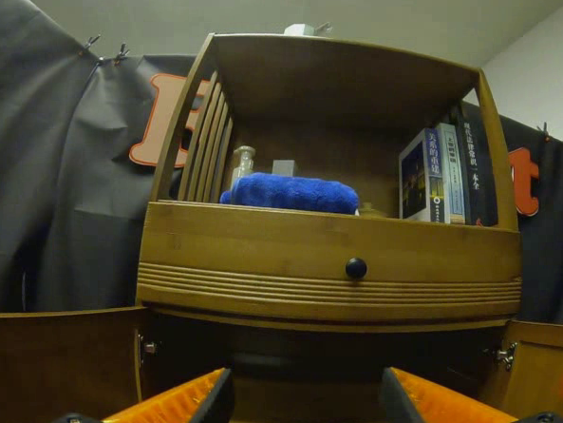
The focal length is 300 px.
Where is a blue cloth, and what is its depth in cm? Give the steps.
Position in the image: (266, 190)
Endpoints: (235, 187), (358, 198)
Size in pixels = sqrt((358 - 235)^2 + (198 - 187)^2) = 123 px
Actual size: about 16.6 cm
Distance from the camera = focal length * actual size / size in pixels = 300 * 16.6 / 123 = 40.5 cm
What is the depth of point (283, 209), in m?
0.35
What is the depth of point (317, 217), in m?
0.35
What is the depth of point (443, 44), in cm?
122.0
